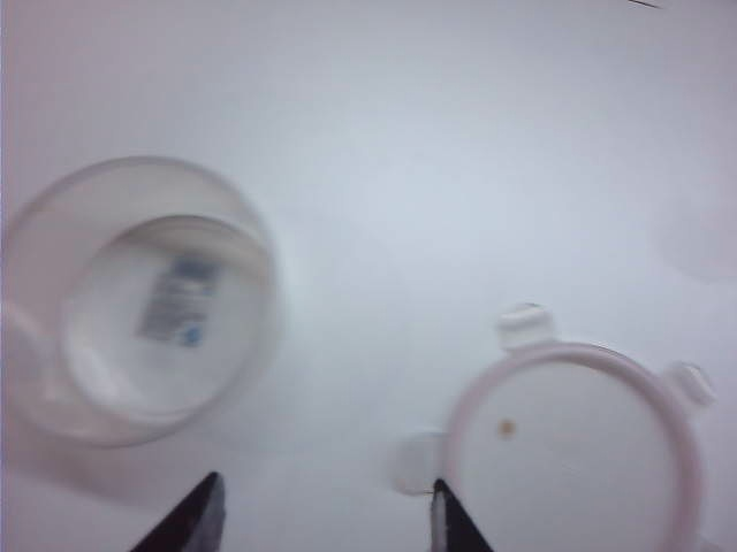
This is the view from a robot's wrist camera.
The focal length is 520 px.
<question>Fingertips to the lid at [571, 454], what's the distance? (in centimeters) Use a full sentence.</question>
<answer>The gap from the gripper tips to the lid at [571, 454] is around 27.1 cm.</answer>
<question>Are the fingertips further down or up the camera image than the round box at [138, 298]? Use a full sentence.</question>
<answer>The fingertips are further down in the camera image.</answer>
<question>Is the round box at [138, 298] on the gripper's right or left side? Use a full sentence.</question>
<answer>The round box at [138, 298] lies to the gripper's left.</answer>
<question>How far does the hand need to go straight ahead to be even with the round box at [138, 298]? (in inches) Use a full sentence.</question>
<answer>The remaining forward travel before the fingers are even with the round box at [138, 298] is 8.7 in.</answer>
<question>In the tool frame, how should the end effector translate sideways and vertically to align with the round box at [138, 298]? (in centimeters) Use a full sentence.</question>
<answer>Aligning the claw with the round box at [138, 298] in the gripper frame takes 15.1 cm to the left and 11.2 cm down.</answer>
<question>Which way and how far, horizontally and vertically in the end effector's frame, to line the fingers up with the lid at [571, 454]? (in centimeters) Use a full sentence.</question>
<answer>The sideways and vertical offset from the gripper's axis to the lid at [571, 454] is 12.6 cm to the right and 18.1 cm down.</answer>
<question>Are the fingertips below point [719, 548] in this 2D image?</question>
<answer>No.</answer>
